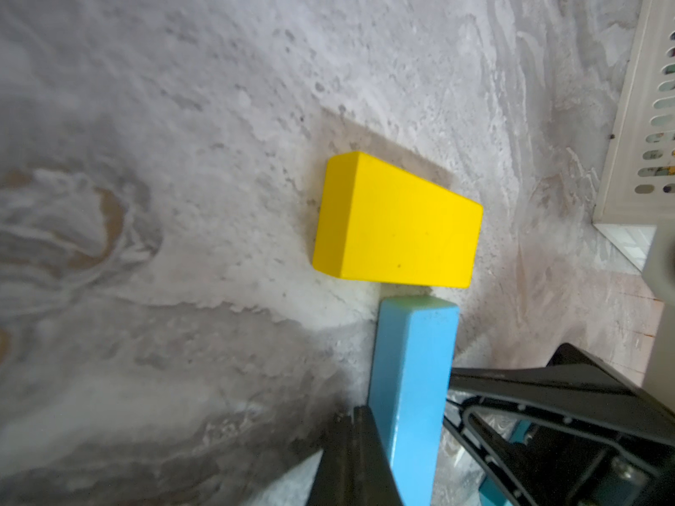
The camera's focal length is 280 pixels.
Question: How far away from the viewer does the spot at (x=334, y=24) sit? I need it in mm.
Answer: Approx. 76 millimetres.

Question: Depth of the short yellow block at (x=398, y=223) from the viewer? I need it in mm.
Answer: Approx. 79 millimetres.

Question: How far does the blue block at (x=410, y=393) sit from the spot at (x=224, y=236)? I need it in mm.
Answer: Approx. 69 millimetres.

Question: What's the distance to the blue block at (x=410, y=393) from the camera position? I need it in mm.
Answer: Approx. 87 millimetres.

Question: From where this photo was taken, how far away is the spot at (x=411, y=413)? I need it in mm.
Answer: Approx. 88 millimetres.

Question: What distance separates the spot at (x=275, y=312) from the camera? I need it in mm.
Answer: Approx. 78 millimetres.

Question: Range to the spot at (x=224, y=236)? I need it in mm.
Answer: Approx. 68 millimetres.

Question: Measure how far the spot at (x=354, y=442) and the spot at (x=411, y=413) are from each other. I need it in mm.
Answer: Approx. 22 millimetres.

